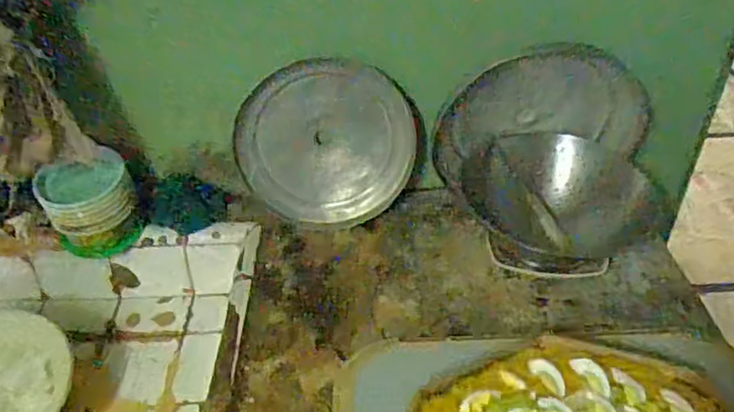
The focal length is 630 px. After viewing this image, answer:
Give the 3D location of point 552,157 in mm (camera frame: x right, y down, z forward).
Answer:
(237, -63, 802)

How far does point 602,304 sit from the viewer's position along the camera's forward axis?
0.750 meters

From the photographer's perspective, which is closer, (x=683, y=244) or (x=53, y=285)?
(x=53, y=285)

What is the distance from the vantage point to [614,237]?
78.0 centimetres

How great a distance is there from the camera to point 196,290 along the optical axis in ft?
2.996

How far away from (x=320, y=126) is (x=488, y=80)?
22.7 cm

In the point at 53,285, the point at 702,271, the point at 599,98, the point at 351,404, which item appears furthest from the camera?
the point at 702,271

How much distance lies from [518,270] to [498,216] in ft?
0.238

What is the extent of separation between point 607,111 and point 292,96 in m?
0.401

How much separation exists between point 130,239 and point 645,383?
0.647 m

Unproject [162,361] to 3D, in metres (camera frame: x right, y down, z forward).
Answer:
(-0.267, 0.204, 0.822)

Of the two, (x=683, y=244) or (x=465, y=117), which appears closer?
(x=465, y=117)

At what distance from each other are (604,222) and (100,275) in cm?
71.9

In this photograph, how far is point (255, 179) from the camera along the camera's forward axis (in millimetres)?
837

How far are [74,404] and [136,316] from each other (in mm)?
144

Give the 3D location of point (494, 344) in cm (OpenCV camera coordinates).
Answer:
(14.1, 15.3, 69.3)

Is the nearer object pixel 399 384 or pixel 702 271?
pixel 399 384

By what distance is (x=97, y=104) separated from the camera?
2.484ft

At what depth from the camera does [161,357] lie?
82.4cm

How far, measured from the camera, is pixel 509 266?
790 mm

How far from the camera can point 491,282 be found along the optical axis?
0.775 meters

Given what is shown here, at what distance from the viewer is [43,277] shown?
88.9 centimetres

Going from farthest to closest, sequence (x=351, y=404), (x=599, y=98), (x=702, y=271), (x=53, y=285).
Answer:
1. (x=702, y=271)
2. (x=53, y=285)
3. (x=599, y=98)
4. (x=351, y=404)
